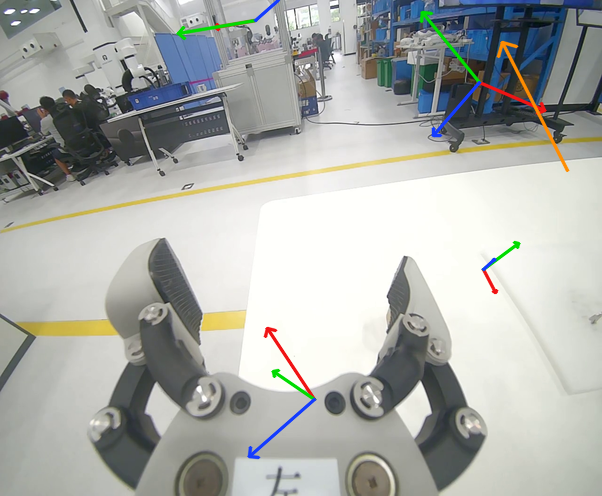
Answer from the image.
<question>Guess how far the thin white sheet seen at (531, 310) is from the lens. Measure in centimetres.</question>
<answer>25.8 cm.</answer>
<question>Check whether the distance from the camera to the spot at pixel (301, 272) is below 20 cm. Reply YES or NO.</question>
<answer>NO.</answer>
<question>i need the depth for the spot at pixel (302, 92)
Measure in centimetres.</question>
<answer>321.4 cm.</answer>
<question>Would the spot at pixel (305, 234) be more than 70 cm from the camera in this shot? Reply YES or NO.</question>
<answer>NO.</answer>
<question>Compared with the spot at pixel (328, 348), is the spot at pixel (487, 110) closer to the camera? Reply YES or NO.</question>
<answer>NO.</answer>
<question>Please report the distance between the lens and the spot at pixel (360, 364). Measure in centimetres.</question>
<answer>25.6 cm.</answer>
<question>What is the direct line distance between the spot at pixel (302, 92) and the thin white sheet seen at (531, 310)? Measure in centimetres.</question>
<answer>378.0 cm.</answer>
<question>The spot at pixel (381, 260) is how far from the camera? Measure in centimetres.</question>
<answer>35.3 cm.</answer>
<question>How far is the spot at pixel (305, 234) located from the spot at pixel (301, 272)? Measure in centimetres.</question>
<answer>8.7 cm.</answer>
